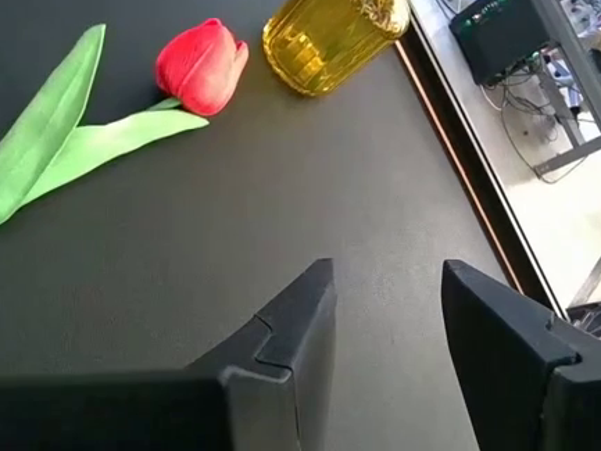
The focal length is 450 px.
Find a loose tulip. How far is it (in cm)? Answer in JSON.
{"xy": [200, 65], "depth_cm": 20.0}
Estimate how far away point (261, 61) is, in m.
0.28
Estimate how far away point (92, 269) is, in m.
0.17
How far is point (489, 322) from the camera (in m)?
0.08
